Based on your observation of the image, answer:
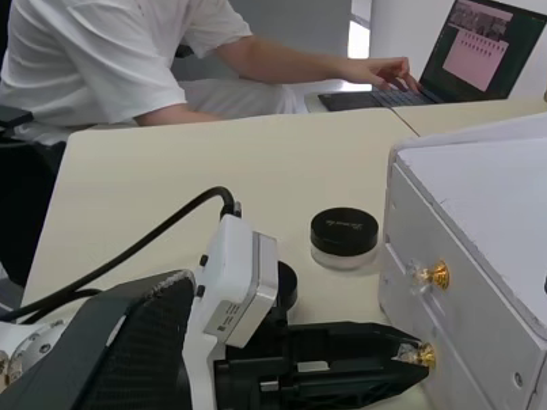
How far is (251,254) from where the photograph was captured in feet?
0.726

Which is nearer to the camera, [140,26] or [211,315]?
[211,315]

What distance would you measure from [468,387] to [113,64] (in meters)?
0.784

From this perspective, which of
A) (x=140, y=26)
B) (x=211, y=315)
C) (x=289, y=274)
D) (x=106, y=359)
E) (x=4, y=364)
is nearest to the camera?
(x=106, y=359)

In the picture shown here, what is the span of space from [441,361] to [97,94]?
78.3 cm

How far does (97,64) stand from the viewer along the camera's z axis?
87.8 centimetres

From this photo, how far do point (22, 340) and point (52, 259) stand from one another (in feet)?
0.540

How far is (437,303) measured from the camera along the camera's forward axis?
256 millimetres

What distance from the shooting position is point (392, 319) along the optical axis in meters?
0.331

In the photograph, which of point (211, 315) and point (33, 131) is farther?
point (33, 131)

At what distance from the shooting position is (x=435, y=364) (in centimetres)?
26.8

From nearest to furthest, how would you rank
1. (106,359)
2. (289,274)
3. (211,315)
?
(106,359)
(211,315)
(289,274)

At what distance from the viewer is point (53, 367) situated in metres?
0.066

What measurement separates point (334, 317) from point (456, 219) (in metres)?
0.147

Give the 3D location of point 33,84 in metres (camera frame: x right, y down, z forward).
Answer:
(-0.403, -0.201, 0.953)

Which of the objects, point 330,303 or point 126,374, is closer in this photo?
point 126,374

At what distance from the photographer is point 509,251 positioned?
0.213 meters

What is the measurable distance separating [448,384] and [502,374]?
0.190ft

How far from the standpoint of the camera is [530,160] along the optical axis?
28.3cm

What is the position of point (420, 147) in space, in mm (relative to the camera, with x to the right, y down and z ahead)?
(84, -33, 301)

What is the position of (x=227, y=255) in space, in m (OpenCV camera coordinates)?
(-0.018, 0.020, 0.214)

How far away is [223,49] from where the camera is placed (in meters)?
1.165

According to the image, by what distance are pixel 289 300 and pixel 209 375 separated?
0.117 meters
